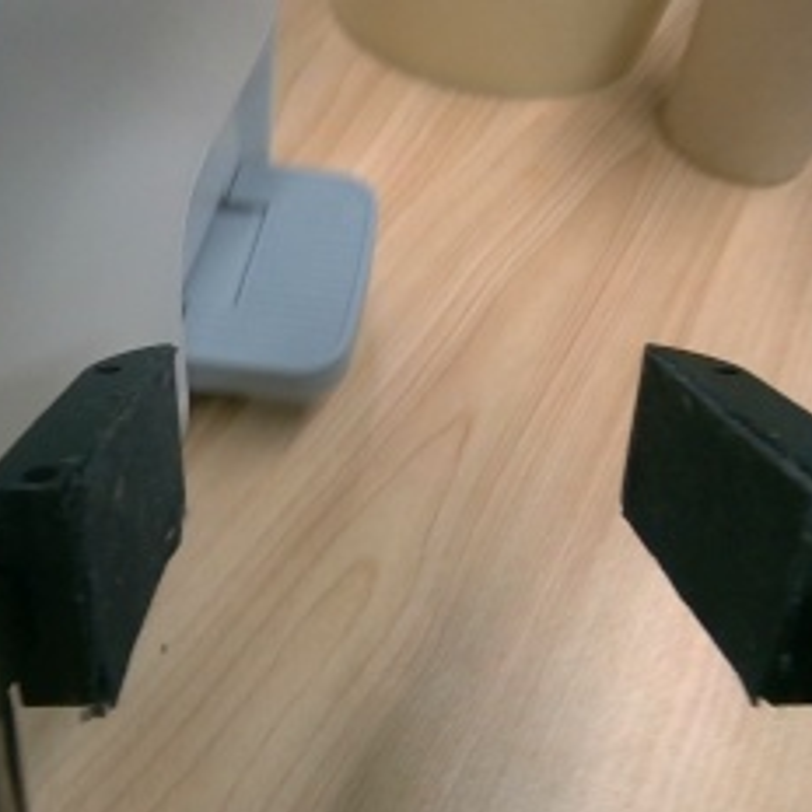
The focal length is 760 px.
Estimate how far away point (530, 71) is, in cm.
27.6
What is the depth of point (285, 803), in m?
0.141
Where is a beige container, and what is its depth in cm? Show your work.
Pixel: (519, 47)
Endpoints: (365, 47), (642, 47)
Span in pixels = 642 - 365 = 277 px
True span: about 10.6 cm
Depth = focal length * true span / span in pixels = 760 * 10.6 / 277 = 29.1 cm
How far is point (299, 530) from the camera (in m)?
0.174
